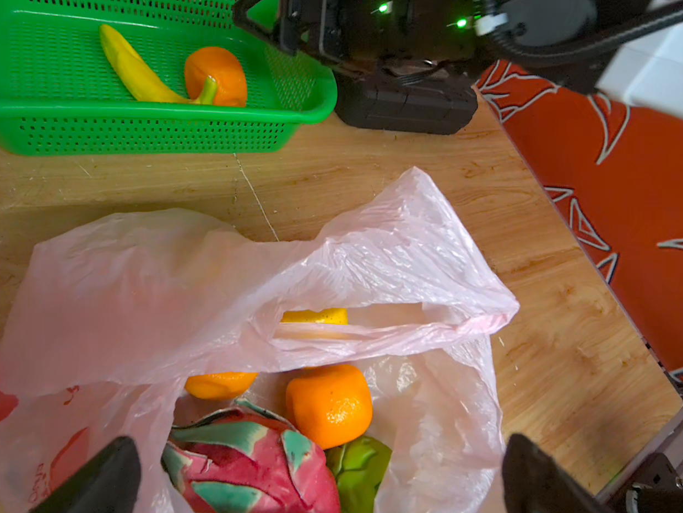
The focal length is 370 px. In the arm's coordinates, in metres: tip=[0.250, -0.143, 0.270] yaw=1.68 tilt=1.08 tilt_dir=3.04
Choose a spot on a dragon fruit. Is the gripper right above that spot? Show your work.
Dragon fruit: pixel (241, 465)
Going straight down, the gripper lands at: (213, 485)
Offset right in the image ≈ 0.016 m
Offset up in the image ≈ 0.010 m
Image right, in the arm's axes = (cos(yaw), sin(yaw)) = (cos(1.68), sin(1.68)) = (-0.109, 0.994)
Image up, in the arm's axes = (-sin(yaw), cos(yaw)) = (-0.994, -0.109)
Move = offset right × image right + offset up × image up = 0.016 × (-0.109, 0.994) + 0.010 × (-0.994, -0.109) = (-0.012, 0.015) m
Goal = tip + move = (0.250, -0.143) + (-0.012, 0.015) = (0.238, -0.128) m
Distance to move = √((-0.012)² + 0.015²) = 0.019 m
Lined up (within 0.02 m)? 0.019 < 0.02, so yes
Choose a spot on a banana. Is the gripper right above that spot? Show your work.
Banana: pixel (142, 81)
Going straight down, the gripper lands at: (213, 485)
Offset right in the image ≈ -0.123 m
Offset up in the image ≈ 0.361 m
Image right, in the arm's axes = (cos(yaw), sin(yaw)) = (cos(1.68), sin(1.68)) = (-0.109, 0.994)
Image up, in the arm's axes = (-sin(yaw), cos(yaw)) = (-0.994, -0.109)
Move = offset right × image right + offset up × image up = -0.123 × (-0.109, 0.994) + 0.361 × (-0.994, -0.109) = (-0.345, -0.162) m
Goal = tip + move = (0.250, -0.143) + (-0.345, -0.162) = (-0.095, -0.305) m
Distance to move = √((-0.345)² + (-0.162)²) = 0.381 m
Lined up (within 0.02 m)? 0.381 ≥ 0.02, so no
